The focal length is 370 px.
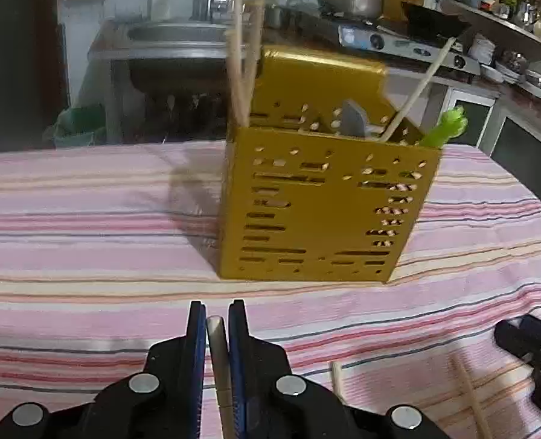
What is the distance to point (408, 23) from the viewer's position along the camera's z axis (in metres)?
1.360

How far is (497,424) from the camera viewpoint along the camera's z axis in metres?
0.211

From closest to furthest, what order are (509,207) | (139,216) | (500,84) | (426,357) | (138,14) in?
1. (426,357)
2. (139,216)
3. (509,207)
4. (138,14)
5. (500,84)

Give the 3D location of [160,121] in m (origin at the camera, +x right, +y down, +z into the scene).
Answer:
(-0.417, -0.381, 1.358)

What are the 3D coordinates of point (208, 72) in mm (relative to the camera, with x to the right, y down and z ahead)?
(-168, -420, 992)

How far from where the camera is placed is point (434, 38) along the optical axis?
4.150 feet

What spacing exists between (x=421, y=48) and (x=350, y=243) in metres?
1.175

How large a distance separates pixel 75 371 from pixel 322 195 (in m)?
0.202

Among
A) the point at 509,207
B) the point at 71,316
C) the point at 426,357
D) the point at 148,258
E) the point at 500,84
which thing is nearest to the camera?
the point at 71,316

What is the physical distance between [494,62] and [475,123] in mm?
664

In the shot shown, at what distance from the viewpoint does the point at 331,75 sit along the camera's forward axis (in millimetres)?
279

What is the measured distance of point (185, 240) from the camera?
1.027 feet

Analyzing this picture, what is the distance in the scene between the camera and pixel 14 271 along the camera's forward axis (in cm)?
24.4

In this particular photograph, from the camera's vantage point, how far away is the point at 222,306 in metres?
0.264

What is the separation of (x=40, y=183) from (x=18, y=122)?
137.5cm

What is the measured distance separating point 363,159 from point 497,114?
1.466 meters

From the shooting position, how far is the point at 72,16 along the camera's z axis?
3.734 ft

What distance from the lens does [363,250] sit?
0.961 ft

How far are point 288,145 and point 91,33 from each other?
1.381m

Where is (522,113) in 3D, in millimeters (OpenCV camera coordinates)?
(1030, -417, 1205)

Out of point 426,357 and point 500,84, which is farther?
point 500,84

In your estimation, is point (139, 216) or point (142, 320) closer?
point (142, 320)

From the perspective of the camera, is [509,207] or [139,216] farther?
[509,207]
